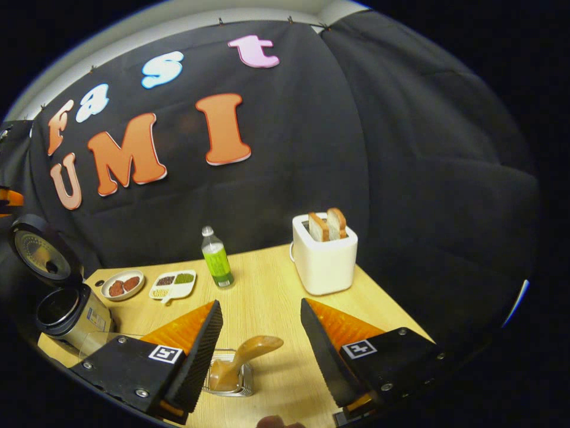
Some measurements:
> Which is further off, the toaster at [325, 255] or the surface at [279, 246]?
Looks like the surface at [279, 246].
> Which is further off, the surface at [259, 115] or the surface at [222, 306]?
Looks like the surface at [259, 115].
> From the viewpoint of this shot, is the surface at [195, 217] under 140 centimeters away?
yes
> Estimate how far from the lens the surface at [251, 183] is.
It's roughly 70.3 centimeters from the lens.
> Estimate how far from the lens the surface at [252, 125] is.
The depth is 63.3 centimeters.
